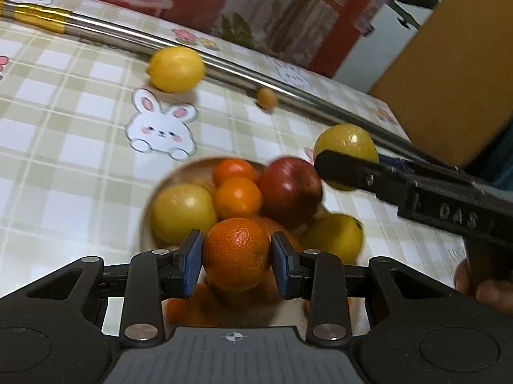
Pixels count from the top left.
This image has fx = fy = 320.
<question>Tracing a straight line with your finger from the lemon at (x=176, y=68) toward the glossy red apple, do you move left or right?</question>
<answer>right</answer>
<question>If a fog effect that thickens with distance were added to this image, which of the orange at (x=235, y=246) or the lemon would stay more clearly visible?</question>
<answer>the orange</answer>
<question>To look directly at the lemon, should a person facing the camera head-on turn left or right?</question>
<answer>right</answer>
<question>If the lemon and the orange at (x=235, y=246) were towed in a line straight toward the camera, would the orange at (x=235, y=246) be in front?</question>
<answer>yes</answer>
